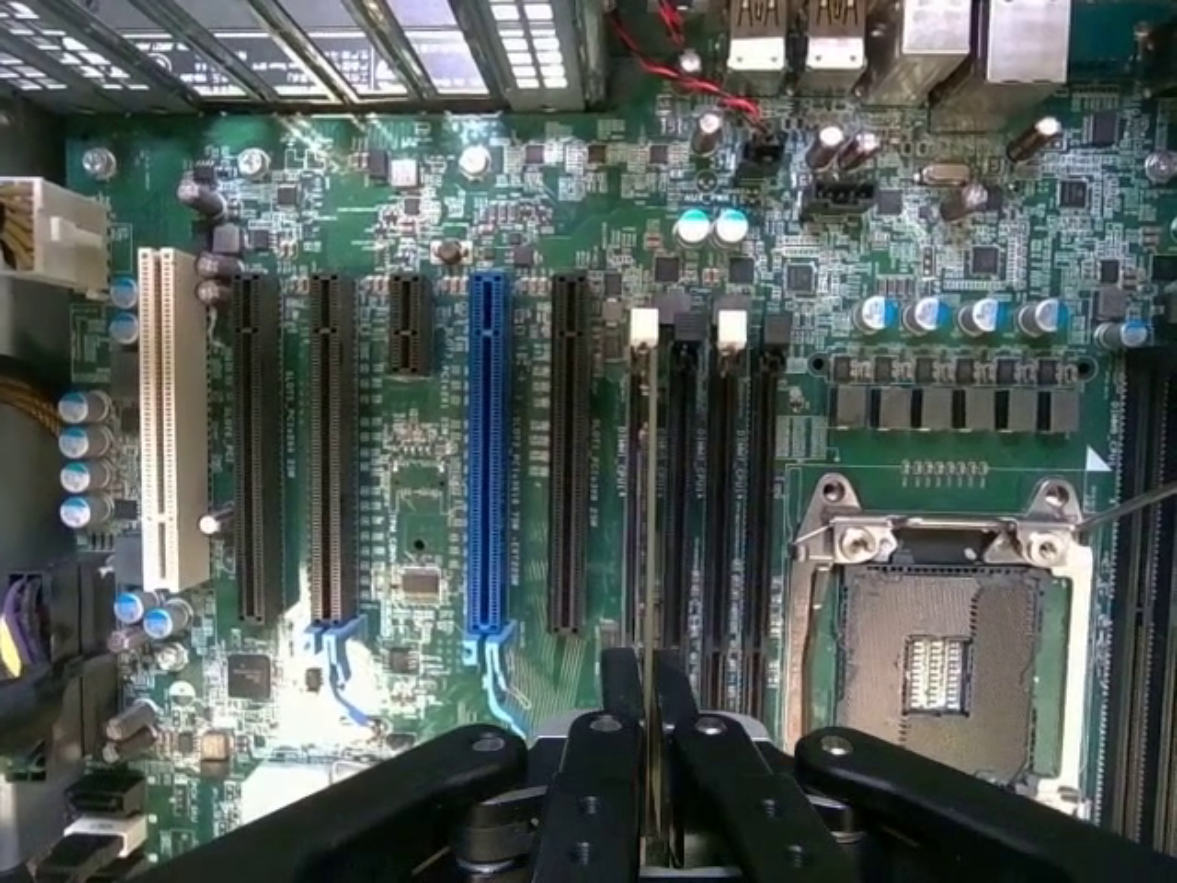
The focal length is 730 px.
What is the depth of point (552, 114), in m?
0.184
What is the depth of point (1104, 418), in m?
0.180
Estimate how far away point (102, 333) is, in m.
0.192
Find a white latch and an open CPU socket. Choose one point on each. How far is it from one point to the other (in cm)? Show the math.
White latch: at (644, 330), depth ~ 16.8 cm
Open CPU socket: at (938, 644), depth ~ 18.5 cm
Offset in the image plane ~ 10.9 cm
Depth offset = 18.5 - 16.8 = 1.7 cm
Total distance = sqrt(offset in the image plane**2 + depth offset**2) = sqrt(10.9**2 + 1.7**2) = 11.0 cm
